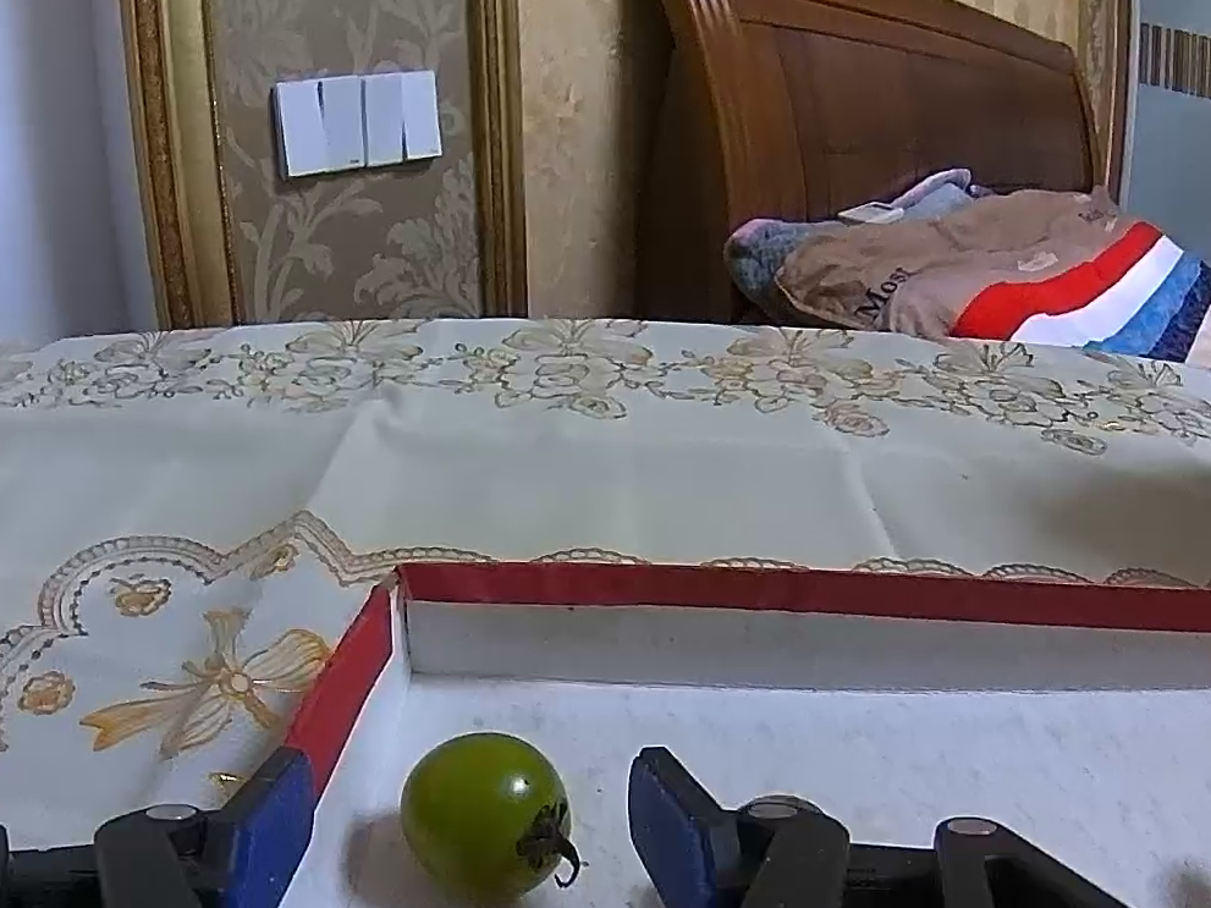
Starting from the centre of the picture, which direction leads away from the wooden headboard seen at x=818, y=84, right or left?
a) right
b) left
b
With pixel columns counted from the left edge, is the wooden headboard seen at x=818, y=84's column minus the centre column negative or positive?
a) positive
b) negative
a
